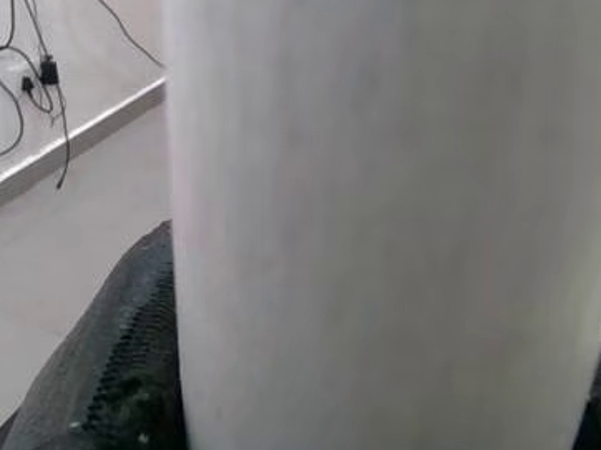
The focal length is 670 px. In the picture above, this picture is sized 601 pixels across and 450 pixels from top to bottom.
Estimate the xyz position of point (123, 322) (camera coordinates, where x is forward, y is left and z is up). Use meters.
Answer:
(0.067, 0.017, -0.010)

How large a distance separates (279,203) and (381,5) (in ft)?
0.057

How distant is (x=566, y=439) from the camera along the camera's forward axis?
6.3 cm

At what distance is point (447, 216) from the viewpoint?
5.3 cm

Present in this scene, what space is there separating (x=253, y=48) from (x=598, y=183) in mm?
29

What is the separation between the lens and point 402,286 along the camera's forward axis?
56 mm

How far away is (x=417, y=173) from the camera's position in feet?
0.167

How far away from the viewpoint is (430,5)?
0.045 metres

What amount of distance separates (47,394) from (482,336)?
3.9 cm

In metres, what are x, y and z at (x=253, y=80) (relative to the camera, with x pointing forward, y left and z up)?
(0.050, 0.003, 0.011)

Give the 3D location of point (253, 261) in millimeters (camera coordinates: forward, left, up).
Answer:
(57, 4, -3)

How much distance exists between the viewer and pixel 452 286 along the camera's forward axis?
56 mm

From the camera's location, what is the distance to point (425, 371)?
5.9 cm

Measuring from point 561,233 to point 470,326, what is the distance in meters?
0.011

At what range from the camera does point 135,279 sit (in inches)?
2.82

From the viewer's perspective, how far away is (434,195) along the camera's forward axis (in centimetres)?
5.2
